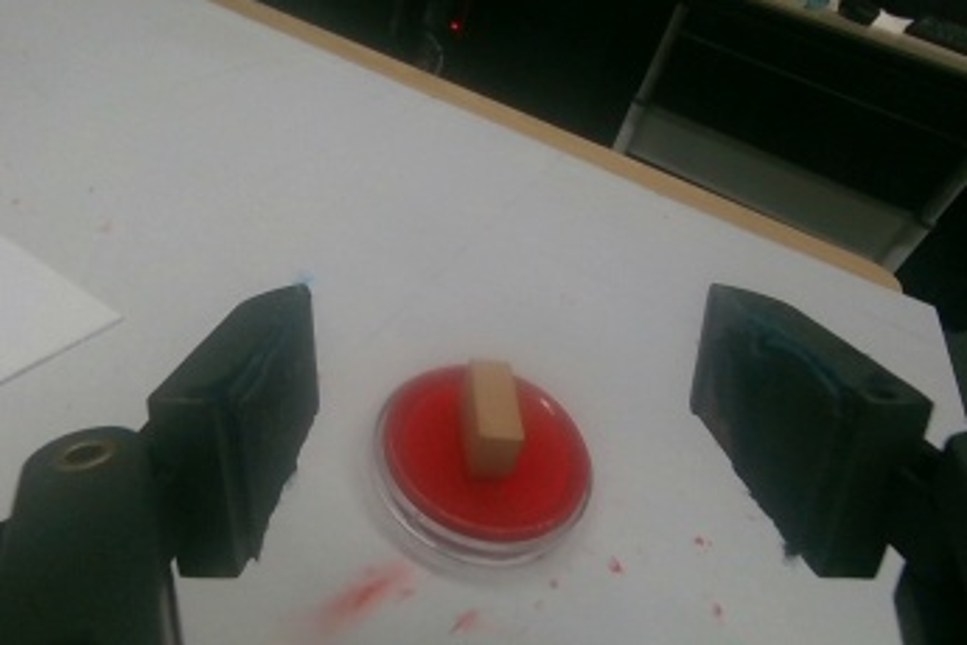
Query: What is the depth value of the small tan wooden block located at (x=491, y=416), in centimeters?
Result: 20.0 cm
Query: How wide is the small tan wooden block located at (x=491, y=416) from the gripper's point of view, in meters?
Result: 0.017 m
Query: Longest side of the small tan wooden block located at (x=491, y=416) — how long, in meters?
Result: 0.040 m
